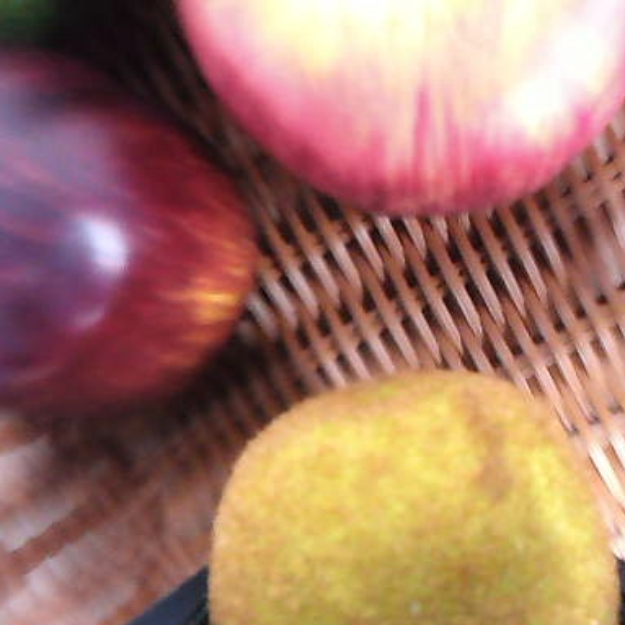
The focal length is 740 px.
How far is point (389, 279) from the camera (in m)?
0.16
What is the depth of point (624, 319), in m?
0.16
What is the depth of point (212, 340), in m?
0.13
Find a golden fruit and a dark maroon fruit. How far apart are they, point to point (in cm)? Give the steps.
Golden fruit: at (415, 570), depth ~ 8.4 cm
Dark maroon fruit: at (48, 247), depth ~ 10.5 cm
Offset across the image ~ 6.6 cm
Depth offset = 10.5 - 8.4 = 2.1 cm
Straight-line distance = sqrt(offset across the image**2 + depth offset**2) = sqrt(6.6**2 + 2.1**2) = 6.9 cm
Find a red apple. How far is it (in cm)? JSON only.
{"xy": [421, 84], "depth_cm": 8.7}
